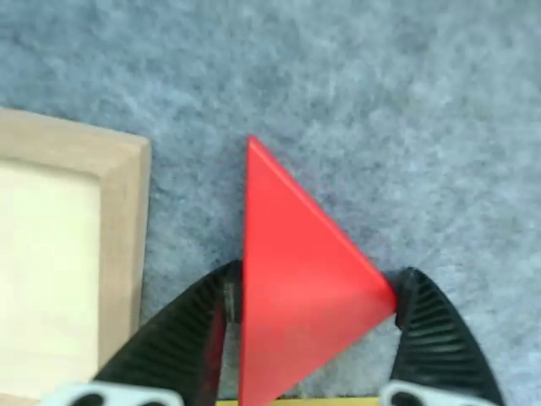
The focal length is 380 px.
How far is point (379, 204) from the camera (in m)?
0.107
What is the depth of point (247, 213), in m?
0.098
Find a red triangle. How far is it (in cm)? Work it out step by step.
Location: (316, 295)
Opposite edges: (243, 270), (381, 275)
Span in the image = √((381 - 243)² + (275 - 270)²) = 138 px
Actual span ≈ 3.9 cm
Depth = focal length · actual span / span in the image = 380 · 3.9 / 138 = 10.7 cm
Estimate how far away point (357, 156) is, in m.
0.101
